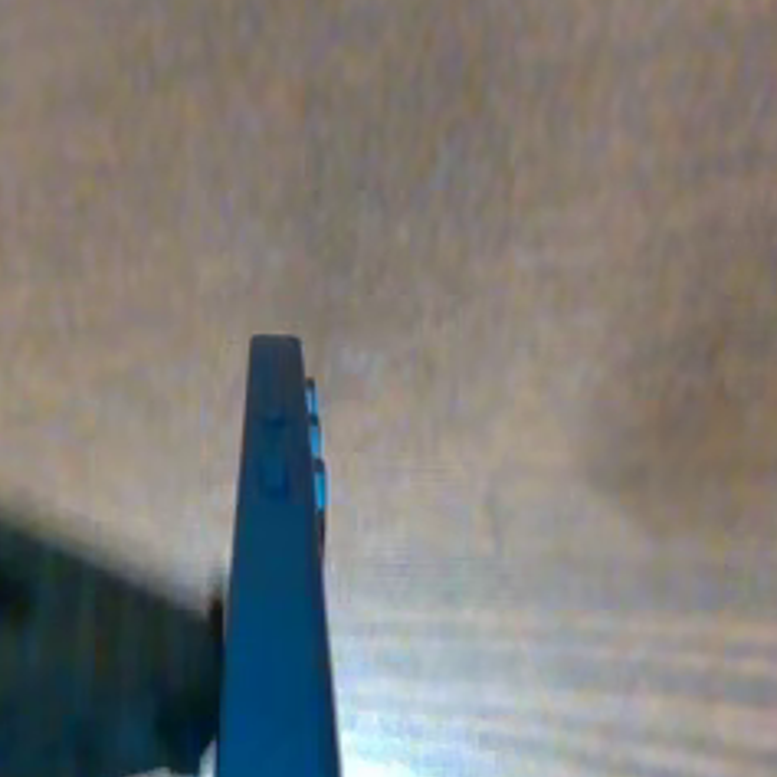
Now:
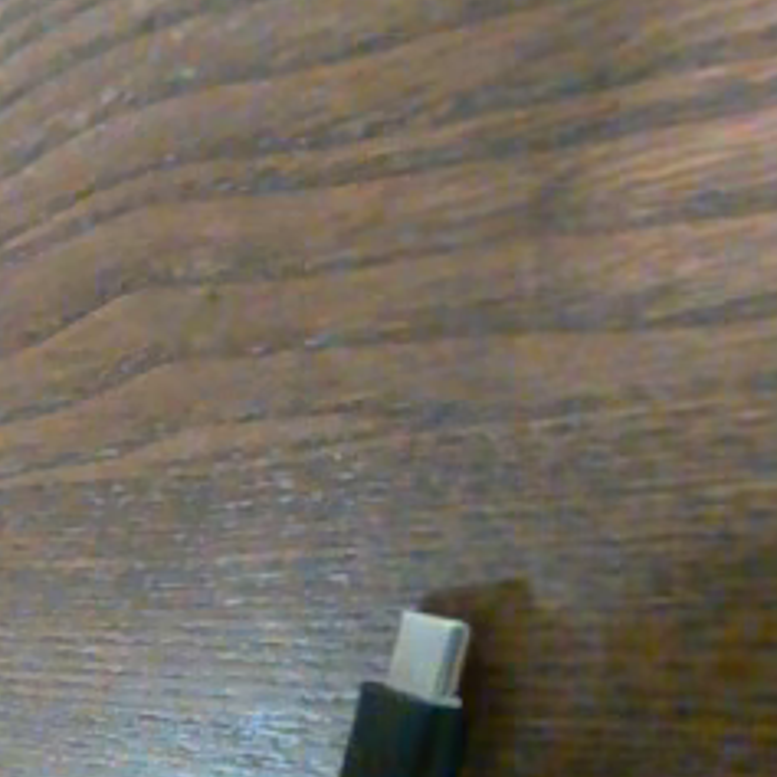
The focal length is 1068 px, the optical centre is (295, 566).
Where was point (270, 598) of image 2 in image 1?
out of view
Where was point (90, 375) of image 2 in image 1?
out of view
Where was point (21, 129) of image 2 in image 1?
out of view
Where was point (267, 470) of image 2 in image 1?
out of view
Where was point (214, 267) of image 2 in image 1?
out of view
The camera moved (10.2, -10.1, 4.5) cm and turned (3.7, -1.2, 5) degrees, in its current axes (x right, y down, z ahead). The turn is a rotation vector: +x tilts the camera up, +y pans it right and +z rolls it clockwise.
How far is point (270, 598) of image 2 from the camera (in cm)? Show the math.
In image 1: out of view, so can't triangulate
Estimated depth ≈ 10.7 cm
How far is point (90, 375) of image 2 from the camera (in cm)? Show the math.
In image 1: out of view, so can't triangulate
Estimated depth ≈ 11.8 cm
